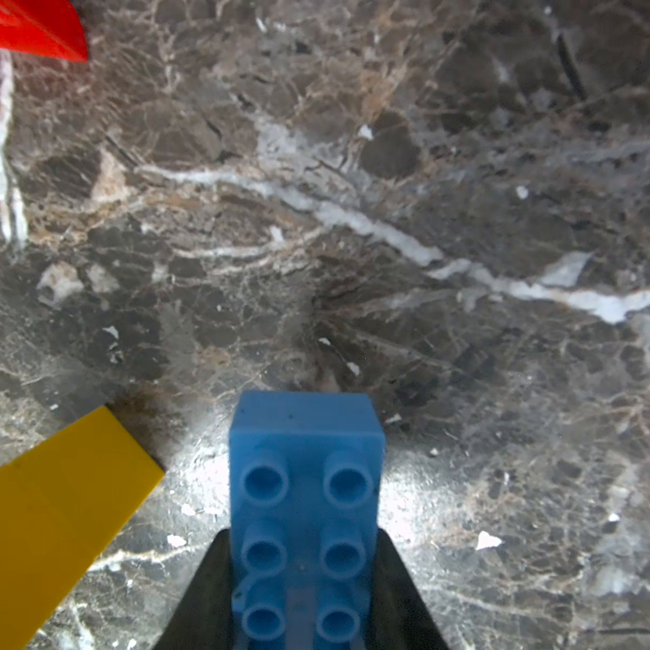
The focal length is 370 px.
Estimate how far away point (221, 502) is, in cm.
12.9
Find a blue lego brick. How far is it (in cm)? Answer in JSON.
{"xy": [308, 441], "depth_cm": 7.2}
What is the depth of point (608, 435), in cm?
11.1
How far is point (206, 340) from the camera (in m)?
0.120
